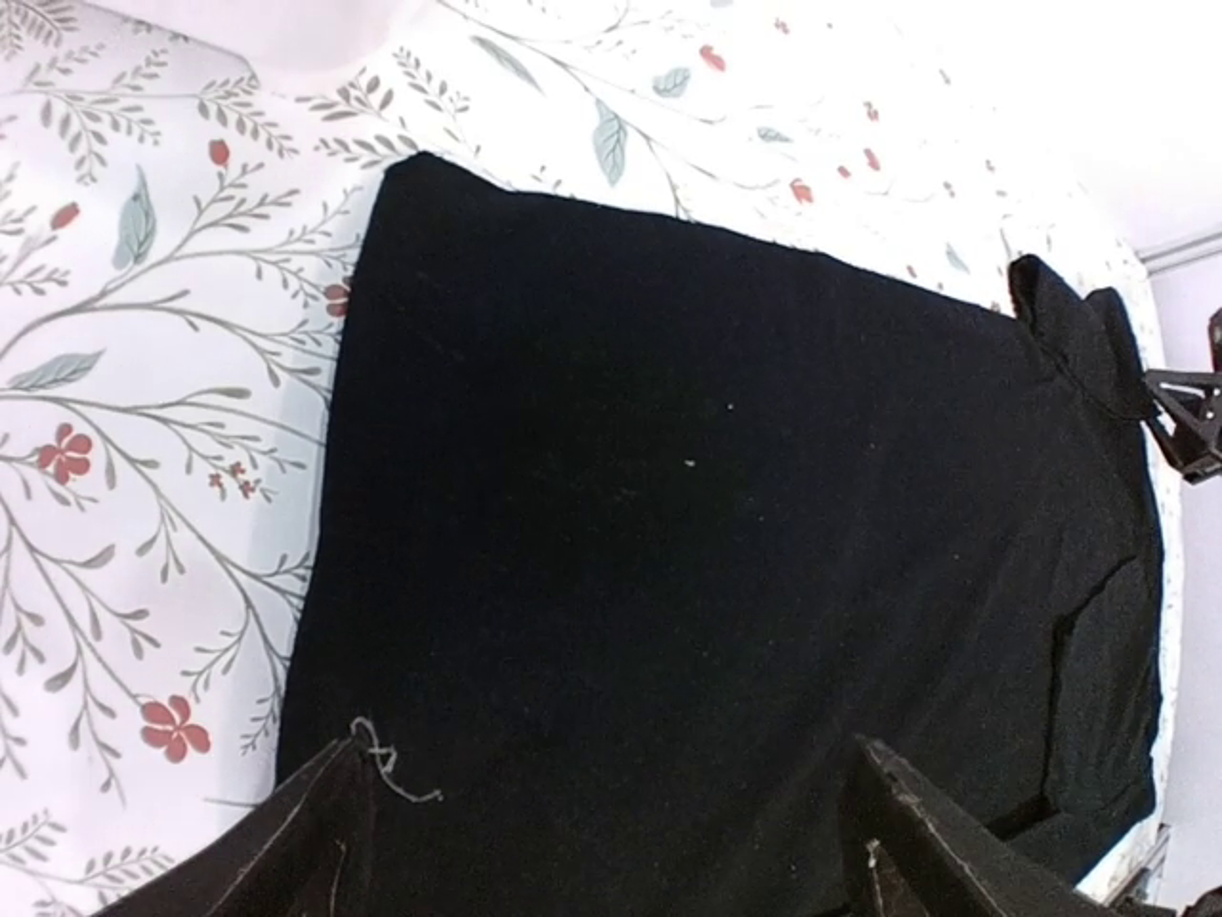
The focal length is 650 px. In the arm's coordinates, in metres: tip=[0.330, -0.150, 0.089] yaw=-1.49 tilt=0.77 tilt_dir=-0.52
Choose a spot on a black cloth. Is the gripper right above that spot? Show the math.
Black cloth: at (697, 505)
Spot straight below the gripper: (458, 686)
Error right in the image: about 0.080 m
Error up in the image: about 0.053 m
Image right, in the arm's axes = (cos(yaw), sin(yaw)) = (cos(-1.49), sin(-1.49)) = (0.081, -0.997)
Image up, in the arm's axes = (-sin(yaw), cos(yaw)) = (0.997, 0.081)
Move = error right * image right + error up * image up = 0.080 * (0.081, -0.997) + 0.053 * (0.997, 0.081) = (0.059, -0.075) m
Goal = tip + move = (0.330, -0.150) + (0.059, -0.075) = (0.389, -0.225) m
Length of the move = sqrt(0.059^2 + (-0.075)^2) = 0.095 m
Lined up (within 0.02 m)? 0.095 >= 0.02, so no
